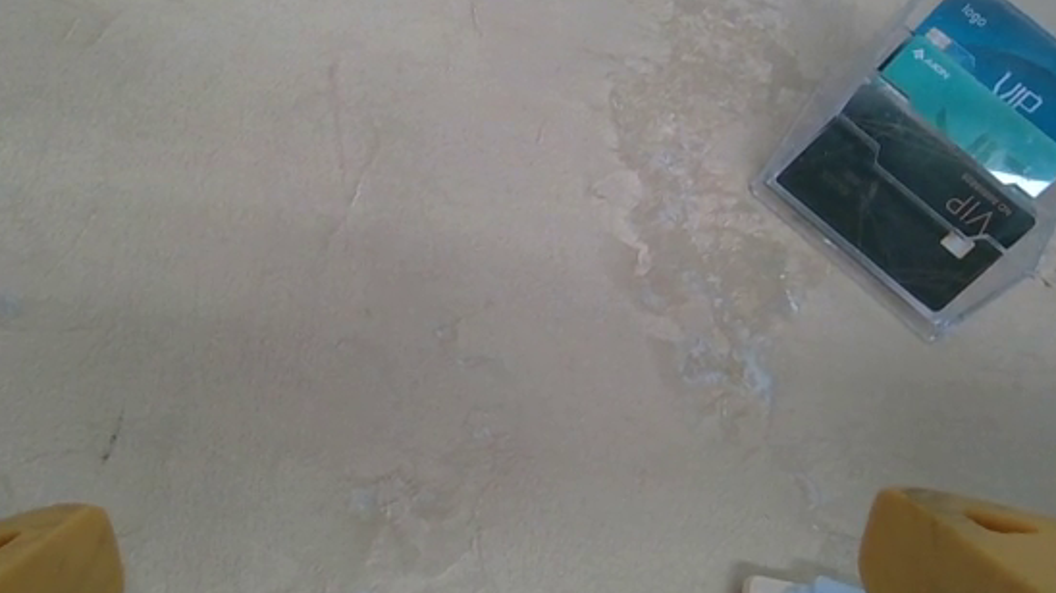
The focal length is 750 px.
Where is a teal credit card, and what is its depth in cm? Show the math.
Position in the image: (949, 97)
Edges: (897, 54), (1051, 182)
Apparent span = √((1051 - 897)² + (182 - 54)²) = 200 px
Real span ≈ 8.6 cm
Depth = focal length · real span / apparent span = 750 · 8.6 / 200 = 32.2 cm
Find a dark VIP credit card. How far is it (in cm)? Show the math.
Position in the image: (837, 178)
Edges: (805, 149), (966, 284)
Apparent span = √((966 - 805)² + (284 - 149)²) = 210 px
Real span ≈ 9.0 cm
Depth = focal length · real span / apparent span = 750 · 9.0 / 210 = 32.1 cm
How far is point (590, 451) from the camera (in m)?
0.253
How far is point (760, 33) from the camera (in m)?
0.394
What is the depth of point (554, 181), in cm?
30.3
